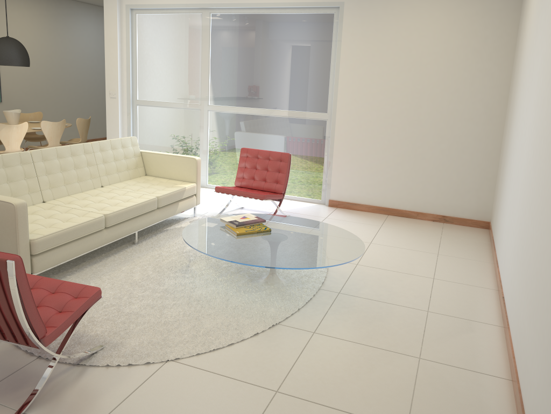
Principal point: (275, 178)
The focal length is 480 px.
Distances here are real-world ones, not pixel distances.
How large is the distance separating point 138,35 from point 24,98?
3.67 meters

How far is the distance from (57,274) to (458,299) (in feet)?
10.9

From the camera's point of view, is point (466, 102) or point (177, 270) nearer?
point (177, 270)

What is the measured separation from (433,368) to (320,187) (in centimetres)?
396

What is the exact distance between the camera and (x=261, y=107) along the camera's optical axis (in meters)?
6.84

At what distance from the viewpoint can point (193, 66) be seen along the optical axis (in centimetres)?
713

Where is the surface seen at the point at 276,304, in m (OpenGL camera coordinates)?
(0.01, -0.95, -3.61)

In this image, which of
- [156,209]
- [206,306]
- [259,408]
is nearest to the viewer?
[259,408]

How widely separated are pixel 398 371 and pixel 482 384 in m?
0.48

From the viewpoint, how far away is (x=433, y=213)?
6140 mm

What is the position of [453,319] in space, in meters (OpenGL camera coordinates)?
(1.33, -1.05, -3.55)

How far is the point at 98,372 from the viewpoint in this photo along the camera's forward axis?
107 inches

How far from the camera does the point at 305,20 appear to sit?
21.0 feet

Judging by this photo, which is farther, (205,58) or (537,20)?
(205,58)

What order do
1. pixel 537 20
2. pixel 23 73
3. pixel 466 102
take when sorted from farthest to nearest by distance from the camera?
pixel 23 73 > pixel 466 102 > pixel 537 20

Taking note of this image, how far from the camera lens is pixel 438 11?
572 cm

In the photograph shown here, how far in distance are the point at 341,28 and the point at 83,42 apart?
710cm

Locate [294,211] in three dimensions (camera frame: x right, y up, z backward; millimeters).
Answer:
(253, -427, -6321)

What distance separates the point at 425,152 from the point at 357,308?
303 centimetres

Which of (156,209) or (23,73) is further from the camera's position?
(23,73)

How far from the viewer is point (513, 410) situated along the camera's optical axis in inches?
101

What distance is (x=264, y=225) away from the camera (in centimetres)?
419

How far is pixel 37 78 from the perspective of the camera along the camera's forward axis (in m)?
9.81
